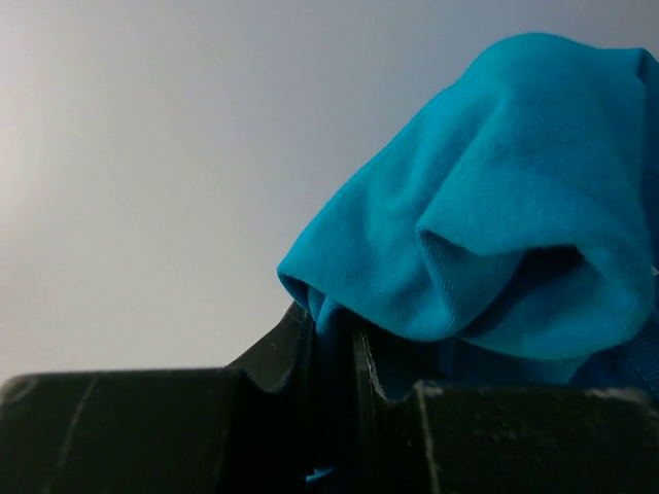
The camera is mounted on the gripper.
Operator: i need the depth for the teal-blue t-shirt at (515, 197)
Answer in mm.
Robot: Approximately 85 millimeters
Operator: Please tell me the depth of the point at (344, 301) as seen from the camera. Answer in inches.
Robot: Approximately 3.8 inches
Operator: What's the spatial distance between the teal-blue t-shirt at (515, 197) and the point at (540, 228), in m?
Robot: Approximately 0.008 meters
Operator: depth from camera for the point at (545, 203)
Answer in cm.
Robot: Approximately 8.4 centimeters
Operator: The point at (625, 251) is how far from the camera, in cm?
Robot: Approximately 8.3 centimeters
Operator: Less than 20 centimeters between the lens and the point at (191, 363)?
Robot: No
